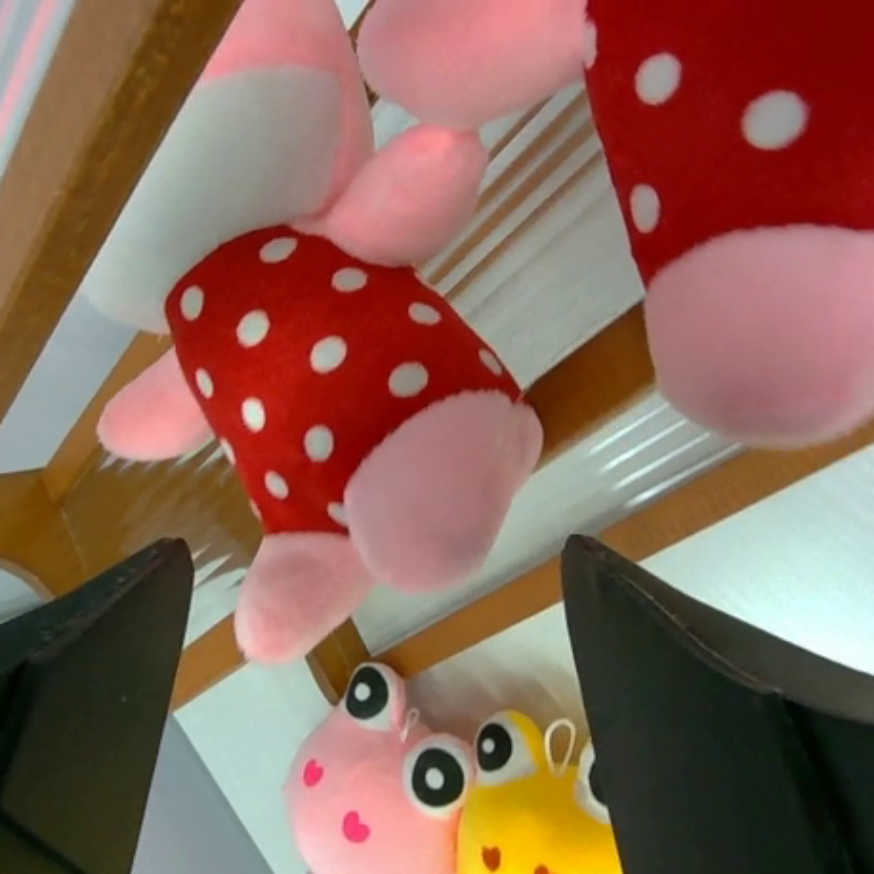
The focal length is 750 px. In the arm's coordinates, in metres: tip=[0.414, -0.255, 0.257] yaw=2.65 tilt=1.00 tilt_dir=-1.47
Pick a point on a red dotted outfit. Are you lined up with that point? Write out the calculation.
Red dotted outfit: pixel (313, 348)
Where the gripper would land if lowered straight down: (386, 551)
Gap right in the image ≈ -0.021 m
Gap up in the image ≈ 0.042 m
Image right, in the arm's axes = (cos(yaw), sin(yaw)) = (cos(2.65), sin(2.65)) = (-0.882, 0.472)
Image up, in the arm's axes = (-sin(yaw), cos(yaw)) = (-0.472, -0.882)
Move = gap right × image right + gap up × image up = -0.021 × (-0.882, 0.472) + 0.042 × (-0.472, -0.882) = (-0.001, -0.047) m
Target = tip + move = (0.414, -0.255) + (-0.001, -0.047) = (0.413, -0.302) m
Length of the move = √((-0.001)² + (-0.047)²) = 0.047 m
Lined up (within 0.02 m)? 0.047 ≥ 0.02, so no
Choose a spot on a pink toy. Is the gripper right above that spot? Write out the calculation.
Pink toy: pixel (378, 783)
Where the gripper would land if lowered straight down: (386, 551)
Gap right in the image ≈ -0.147 m
Gap up in the image ≈ -0.174 m
Image right, in the arm's axes = (cos(yaw), sin(yaw)) = (cos(2.65), sin(2.65)) = (-0.882, 0.472)
Image up, in the arm's axes = (-sin(yaw), cos(yaw)) = (-0.472, -0.882)
Move = gap right × image right + gap up × image up = -0.147 × (-0.882, 0.472) + (-0.174) × (-0.472, -0.882) = (0.212, 0.084) m
Target = tip + move = (0.414, -0.255) + (0.212, 0.084) = (0.626, -0.171) m
Length of the move = √(0.212² + 0.084²) = 0.228 m
Lined up (within 0.02 m)? 0.228 ≥ 0.02, so no
